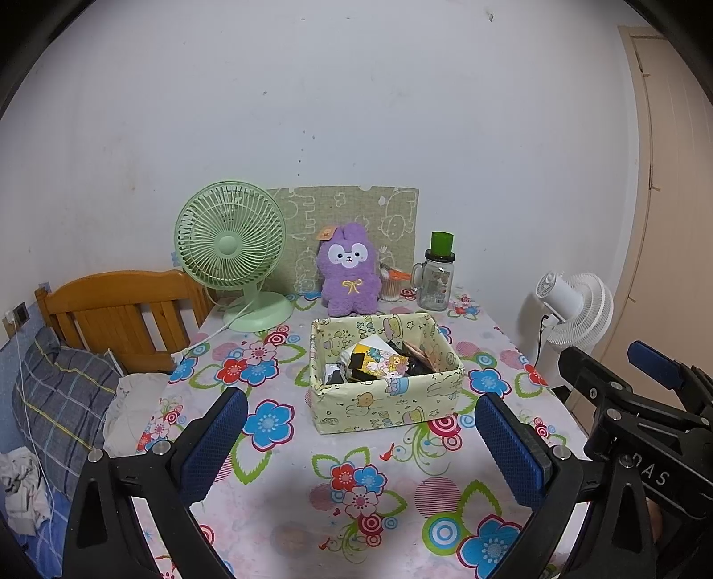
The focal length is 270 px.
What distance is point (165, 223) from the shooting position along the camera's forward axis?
0.58 metres

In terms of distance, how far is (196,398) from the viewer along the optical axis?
15.39 inches

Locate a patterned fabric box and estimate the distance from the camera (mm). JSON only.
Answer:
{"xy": [386, 403], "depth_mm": 323}

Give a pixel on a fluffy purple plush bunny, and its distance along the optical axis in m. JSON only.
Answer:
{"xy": [350, 272], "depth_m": 0.612}

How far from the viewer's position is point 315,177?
1.985ft

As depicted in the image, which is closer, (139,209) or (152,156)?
(152,156)

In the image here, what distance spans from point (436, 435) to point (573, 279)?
0.78 meters

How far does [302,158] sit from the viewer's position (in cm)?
57.6

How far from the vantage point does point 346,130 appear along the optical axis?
55.4cm

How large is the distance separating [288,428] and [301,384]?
95 millimetres

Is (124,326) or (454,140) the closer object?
(454,140)

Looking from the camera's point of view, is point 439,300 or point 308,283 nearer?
point 439,300

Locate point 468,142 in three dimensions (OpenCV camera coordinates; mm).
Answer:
(291, -454, 591)

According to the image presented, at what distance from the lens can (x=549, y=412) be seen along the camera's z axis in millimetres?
360

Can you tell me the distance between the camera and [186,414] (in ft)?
1.16

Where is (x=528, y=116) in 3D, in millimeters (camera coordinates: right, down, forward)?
(508, -589, 546)

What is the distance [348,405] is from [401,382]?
0.225ft

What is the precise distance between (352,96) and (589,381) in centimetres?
70.1

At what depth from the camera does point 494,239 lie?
73.7 centimetres
